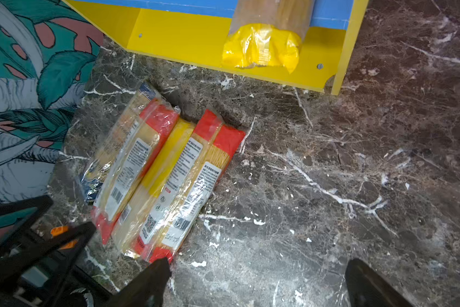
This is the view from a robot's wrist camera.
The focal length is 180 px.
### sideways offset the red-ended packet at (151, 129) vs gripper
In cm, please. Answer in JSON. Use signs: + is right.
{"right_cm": -19.9}

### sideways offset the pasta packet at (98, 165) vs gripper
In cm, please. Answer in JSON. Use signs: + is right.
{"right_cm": -33.7}

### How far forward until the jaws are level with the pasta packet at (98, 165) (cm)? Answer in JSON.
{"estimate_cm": 28.1}

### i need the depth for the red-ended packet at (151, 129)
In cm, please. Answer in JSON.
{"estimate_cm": 34.7}

